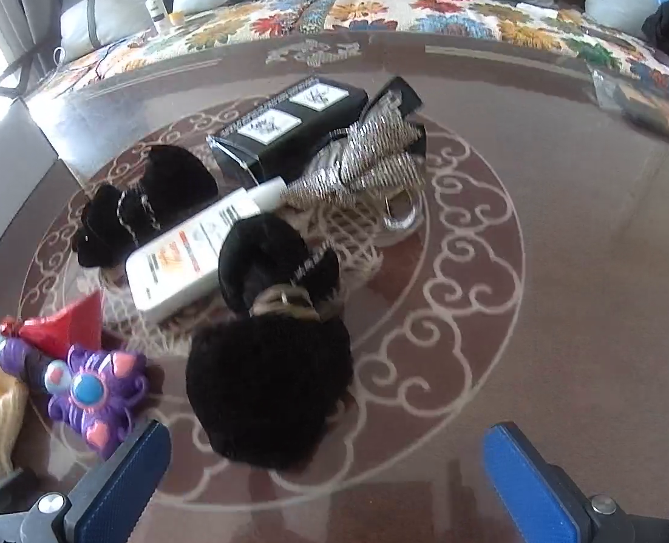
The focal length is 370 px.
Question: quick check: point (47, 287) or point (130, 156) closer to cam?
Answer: Point (47, 287).

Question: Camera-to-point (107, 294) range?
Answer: 8.2 inches.

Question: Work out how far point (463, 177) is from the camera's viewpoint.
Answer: 8.9 inches.

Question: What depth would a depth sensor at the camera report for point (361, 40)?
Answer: 15.6 inches.

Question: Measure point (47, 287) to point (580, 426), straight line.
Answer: 13.6 inches.

